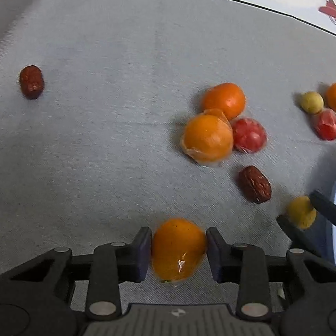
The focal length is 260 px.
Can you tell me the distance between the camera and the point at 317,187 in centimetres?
23.0

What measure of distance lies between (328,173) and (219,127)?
0.480 ft

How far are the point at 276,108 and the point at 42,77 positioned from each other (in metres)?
0.232

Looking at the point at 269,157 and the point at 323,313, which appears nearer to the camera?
the point at 323,313

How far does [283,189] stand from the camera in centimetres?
22.2

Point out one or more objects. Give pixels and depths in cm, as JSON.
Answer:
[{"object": "grey cloth", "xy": [101, 147], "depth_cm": 20.2}]

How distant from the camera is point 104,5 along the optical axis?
0.825 ft

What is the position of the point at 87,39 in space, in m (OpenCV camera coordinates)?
(-0.083, -0.131, 0.233)

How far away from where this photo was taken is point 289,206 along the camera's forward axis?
210 mm

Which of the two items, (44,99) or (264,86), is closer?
(44,99)

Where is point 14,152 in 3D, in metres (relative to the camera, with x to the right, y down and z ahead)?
(-0.128, -0.013, 0.188)

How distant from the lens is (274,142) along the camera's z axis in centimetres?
23.6

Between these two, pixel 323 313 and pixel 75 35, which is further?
pixel 75 35

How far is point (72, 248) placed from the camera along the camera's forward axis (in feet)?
0.575

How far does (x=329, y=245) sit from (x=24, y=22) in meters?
0.373

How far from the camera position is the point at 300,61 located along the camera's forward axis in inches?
11.08

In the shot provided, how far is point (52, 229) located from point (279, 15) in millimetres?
388

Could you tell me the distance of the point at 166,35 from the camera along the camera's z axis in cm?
25.0
